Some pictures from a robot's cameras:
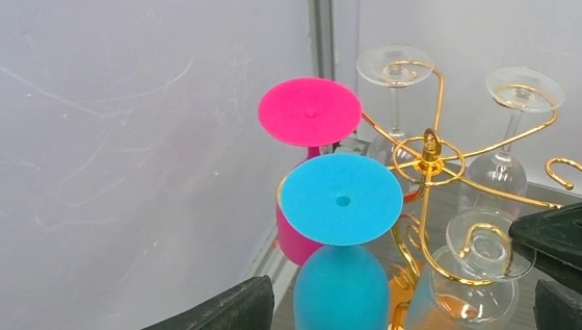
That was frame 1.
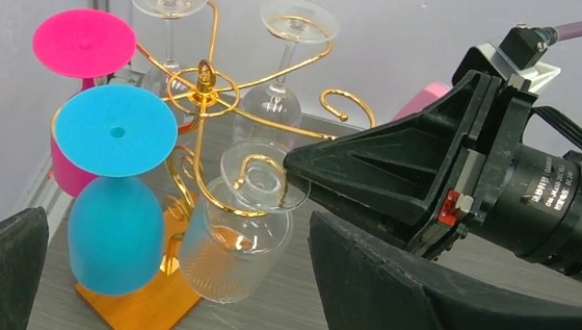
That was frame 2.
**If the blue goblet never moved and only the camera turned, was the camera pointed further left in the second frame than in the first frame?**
no

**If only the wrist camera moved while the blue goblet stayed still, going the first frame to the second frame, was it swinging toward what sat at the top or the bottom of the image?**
the bottom

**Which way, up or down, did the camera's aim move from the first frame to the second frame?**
down

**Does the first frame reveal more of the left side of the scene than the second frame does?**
yes

